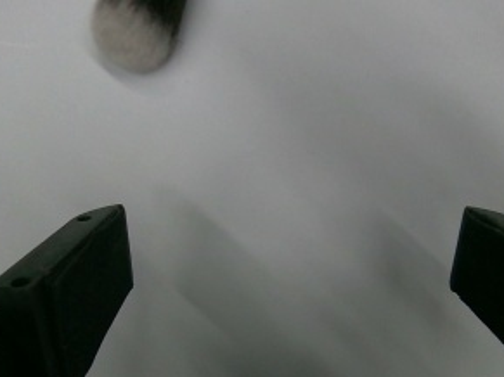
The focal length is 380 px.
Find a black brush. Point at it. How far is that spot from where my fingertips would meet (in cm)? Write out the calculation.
Where the fingertips would meet: pixel (287, 229), depth: about 11.2 cm
Black brush: pixel (137, 25), depth: about 10.1 cm
Ahead = object depth - fingertip depth = 10.1 - 11.2 = -1.1 cm
Right of the fingertips: about -4.1 cm
Down from the fingertips: about -5.6 cm
Distance = sqrt(ahead^2 + right^2 + down^2) = sqrt((-1.1)^2 + (-4.1)^2 + (-5.6)^2) = 7.0 cm
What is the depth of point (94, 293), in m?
0.07
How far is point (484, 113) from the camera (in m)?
0.12
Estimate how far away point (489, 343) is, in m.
0.12
